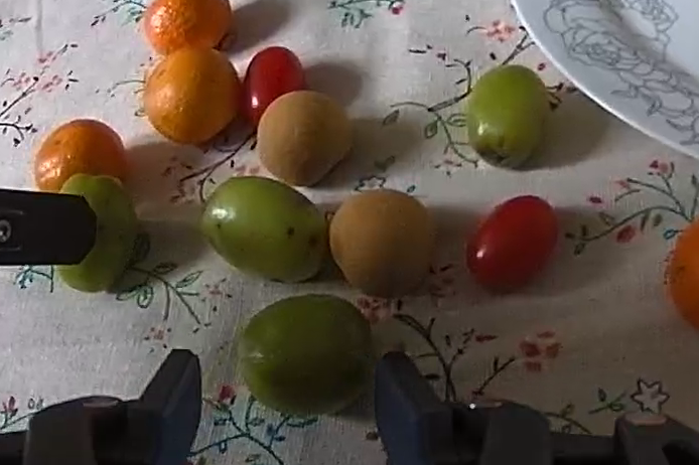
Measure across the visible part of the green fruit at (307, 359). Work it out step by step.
True size ≈ 3.0 cm
Edges: (307, 294), (307, 415)
Size in pixels = 415 − 294 = 121 px
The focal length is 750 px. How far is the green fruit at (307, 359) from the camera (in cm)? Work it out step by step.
Depth = focal length × true size / size in pixels = 750 × 3.0 / 121 = 18.6 cm
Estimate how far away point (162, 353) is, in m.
0.212
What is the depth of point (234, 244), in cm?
20.5
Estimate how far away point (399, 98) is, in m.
0.246
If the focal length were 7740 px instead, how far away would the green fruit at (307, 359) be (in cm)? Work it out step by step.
Depth = focal length × true size / size in pixels = 7740 × 3.0 / 121 = 191.9 cm
